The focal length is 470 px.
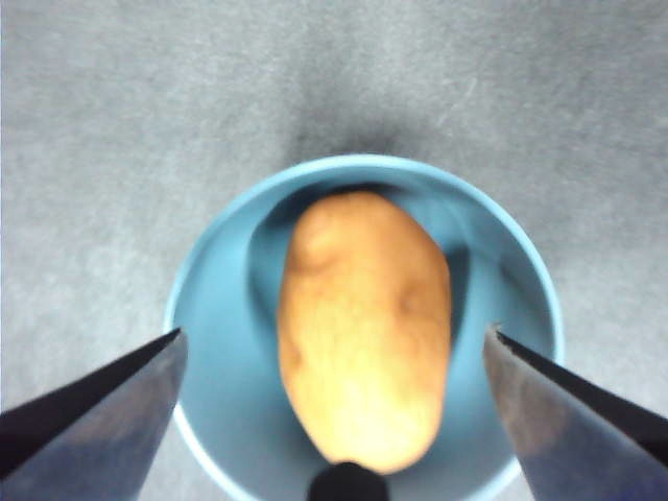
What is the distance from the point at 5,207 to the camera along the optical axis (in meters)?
0.196

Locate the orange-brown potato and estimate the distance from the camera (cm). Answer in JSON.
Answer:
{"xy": [363, 328], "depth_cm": 13.4}

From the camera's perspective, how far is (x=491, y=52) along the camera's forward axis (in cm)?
18.6

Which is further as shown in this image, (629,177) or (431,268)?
(629,177)

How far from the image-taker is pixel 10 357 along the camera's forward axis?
0.204 m

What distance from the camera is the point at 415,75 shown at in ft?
0.614

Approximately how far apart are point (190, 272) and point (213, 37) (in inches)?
4.01

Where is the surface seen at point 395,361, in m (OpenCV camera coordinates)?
(0.015, 0.033, 0.136)

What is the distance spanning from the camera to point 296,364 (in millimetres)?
145

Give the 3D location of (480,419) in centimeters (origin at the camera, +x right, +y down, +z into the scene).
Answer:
(4.7, 5.8, 16.2)

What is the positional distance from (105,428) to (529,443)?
0.302ft

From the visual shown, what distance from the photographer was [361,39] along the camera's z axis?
18.6 centimetres

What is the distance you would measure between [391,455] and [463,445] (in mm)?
30

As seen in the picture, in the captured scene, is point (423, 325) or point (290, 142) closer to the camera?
point (423, 325)

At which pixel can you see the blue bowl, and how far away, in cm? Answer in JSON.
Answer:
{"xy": [214, 343], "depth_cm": 16.3}

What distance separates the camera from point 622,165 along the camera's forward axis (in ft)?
0.624

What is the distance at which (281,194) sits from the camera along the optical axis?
0.493 ft

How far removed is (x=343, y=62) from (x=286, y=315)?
10.5 centimetres

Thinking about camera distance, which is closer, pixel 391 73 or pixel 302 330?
pixel 302 330
